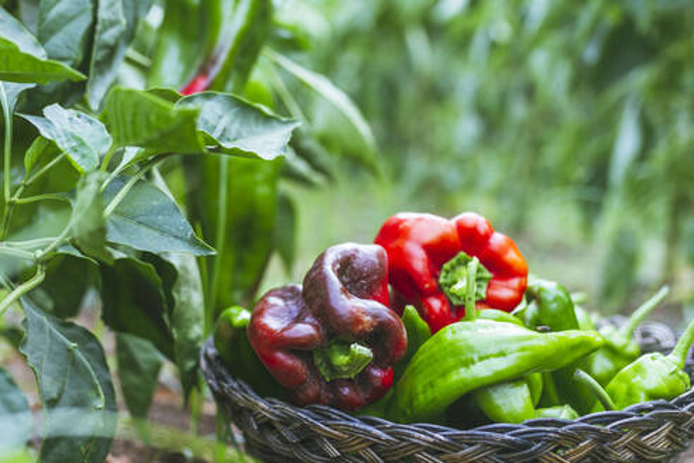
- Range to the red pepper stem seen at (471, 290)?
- 612 mm
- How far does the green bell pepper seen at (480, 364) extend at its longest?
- 117 mm
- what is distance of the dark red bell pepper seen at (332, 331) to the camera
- 566 mm
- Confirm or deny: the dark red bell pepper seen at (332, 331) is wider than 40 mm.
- Yes
